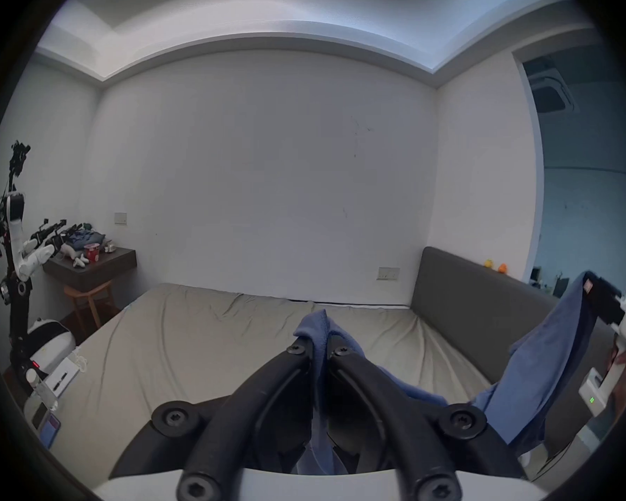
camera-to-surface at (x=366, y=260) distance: 136.1 cm
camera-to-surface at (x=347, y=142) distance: 117.5 cm
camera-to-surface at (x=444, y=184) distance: 116.2 cm
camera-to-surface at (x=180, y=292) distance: 118.3 cm
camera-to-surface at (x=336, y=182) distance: 123.2 cm
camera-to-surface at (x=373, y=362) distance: 81.5 cm
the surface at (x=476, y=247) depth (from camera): 87.0 cm
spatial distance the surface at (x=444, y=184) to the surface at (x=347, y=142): 75.0 cm
